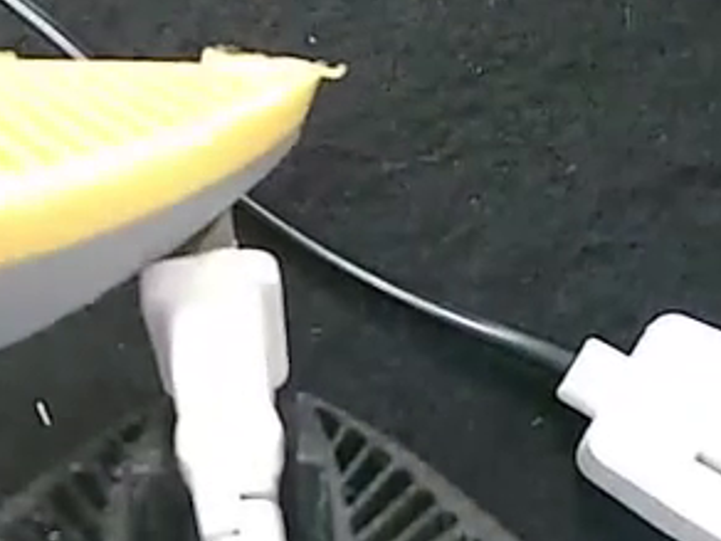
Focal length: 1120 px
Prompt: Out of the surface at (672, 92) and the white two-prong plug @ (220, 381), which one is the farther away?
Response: The surface at (672, 92)

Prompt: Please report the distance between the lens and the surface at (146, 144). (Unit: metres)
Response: Approximately 0.100 metres

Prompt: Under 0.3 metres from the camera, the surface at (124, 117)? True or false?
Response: True

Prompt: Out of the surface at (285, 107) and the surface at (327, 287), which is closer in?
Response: The surface at (285, 107)

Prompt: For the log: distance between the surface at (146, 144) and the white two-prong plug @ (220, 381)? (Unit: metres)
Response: Approximately 0.030 metres

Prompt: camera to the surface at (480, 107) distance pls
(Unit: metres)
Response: Approximately 0.209 metres

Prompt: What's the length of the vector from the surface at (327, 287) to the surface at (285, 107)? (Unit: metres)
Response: Approximately 0.084 metres

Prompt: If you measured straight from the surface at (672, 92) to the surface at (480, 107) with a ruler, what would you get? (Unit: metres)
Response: Approximately 0.035 metres

